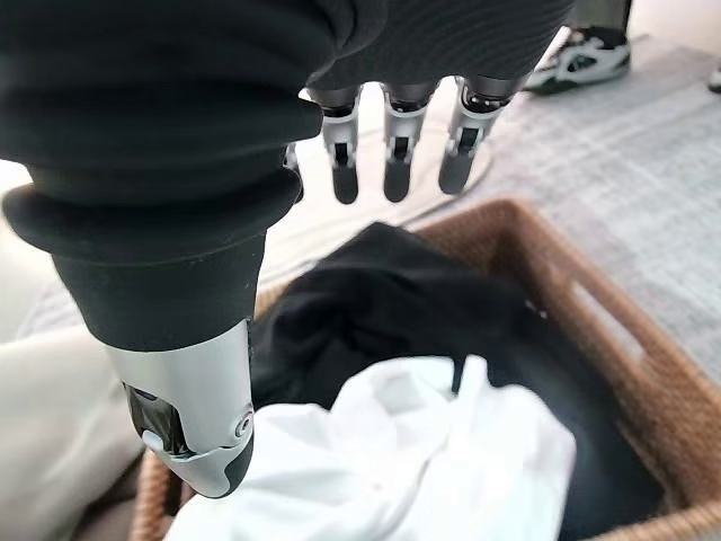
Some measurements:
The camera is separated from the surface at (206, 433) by 88 mm.
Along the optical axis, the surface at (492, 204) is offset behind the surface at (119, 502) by 82 mm.
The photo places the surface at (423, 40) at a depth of 81 mm.
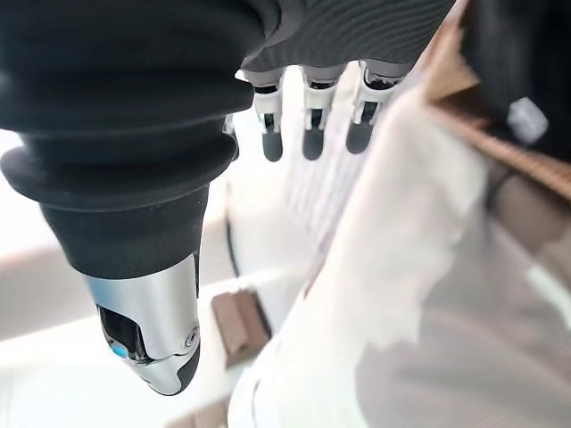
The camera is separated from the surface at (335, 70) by 128 mm.
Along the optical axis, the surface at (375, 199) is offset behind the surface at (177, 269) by 287 mm.
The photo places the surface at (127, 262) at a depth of 68 mm.
